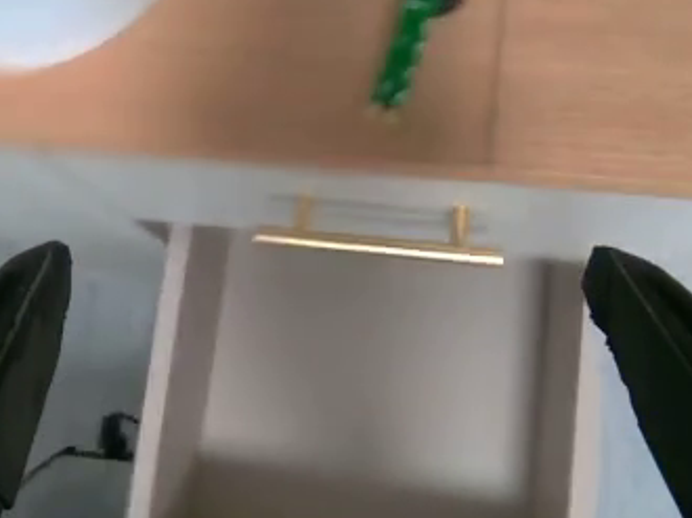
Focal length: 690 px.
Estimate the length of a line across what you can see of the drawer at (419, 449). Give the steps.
Real size ≈ 34.8 cm
Endpoints: (143, 421), (595, 468)
Size in pixels = √((595 − 143)² + (468 − 421)²) = 454 px
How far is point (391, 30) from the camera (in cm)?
30.6
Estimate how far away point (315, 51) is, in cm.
30.9
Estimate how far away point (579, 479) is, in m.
0.518
